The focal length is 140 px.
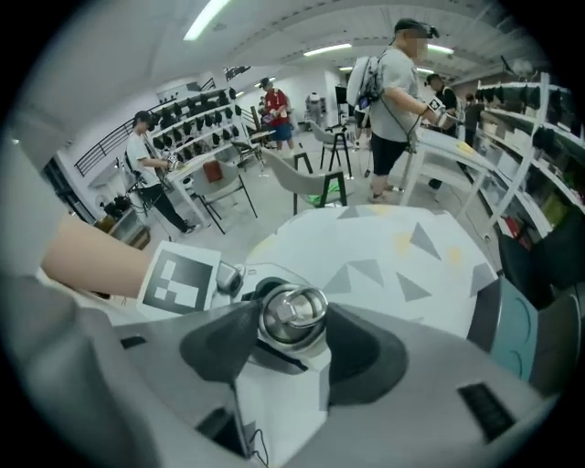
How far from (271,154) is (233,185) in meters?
0.804

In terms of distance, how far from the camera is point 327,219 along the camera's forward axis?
34.3 cm

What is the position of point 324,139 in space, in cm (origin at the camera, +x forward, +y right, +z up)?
(152.7, 37.5, 121.3)

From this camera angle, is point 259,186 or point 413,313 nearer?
point 413,313

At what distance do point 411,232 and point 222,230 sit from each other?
1.595 meters

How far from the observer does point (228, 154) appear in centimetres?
270.5

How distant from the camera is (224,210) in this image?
176.8 centimetres

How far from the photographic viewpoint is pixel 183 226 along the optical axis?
151.1 cm

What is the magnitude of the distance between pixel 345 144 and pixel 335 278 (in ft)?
5.942

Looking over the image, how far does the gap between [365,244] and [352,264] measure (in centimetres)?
5.8

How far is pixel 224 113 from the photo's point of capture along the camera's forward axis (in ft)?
6.802

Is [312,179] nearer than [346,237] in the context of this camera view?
No

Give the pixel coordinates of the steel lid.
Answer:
(293, 314)

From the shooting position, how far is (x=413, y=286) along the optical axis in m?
0.194

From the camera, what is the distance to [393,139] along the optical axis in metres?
0.825

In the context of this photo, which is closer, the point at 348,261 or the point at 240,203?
the point at 348,261

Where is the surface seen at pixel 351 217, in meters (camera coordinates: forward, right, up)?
(0.331, 0.141, 0.043)

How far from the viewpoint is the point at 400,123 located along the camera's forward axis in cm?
70.6
